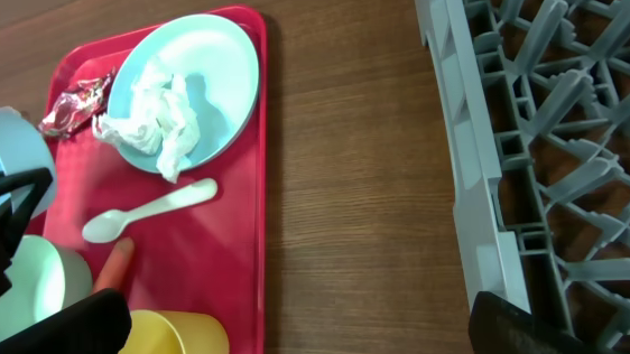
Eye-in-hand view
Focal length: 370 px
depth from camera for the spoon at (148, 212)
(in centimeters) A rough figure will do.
36

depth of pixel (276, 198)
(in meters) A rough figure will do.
0.34

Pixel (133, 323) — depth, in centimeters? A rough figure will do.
26

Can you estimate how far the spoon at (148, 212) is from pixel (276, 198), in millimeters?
136

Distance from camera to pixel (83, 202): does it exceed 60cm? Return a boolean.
false

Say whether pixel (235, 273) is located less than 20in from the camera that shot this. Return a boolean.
true

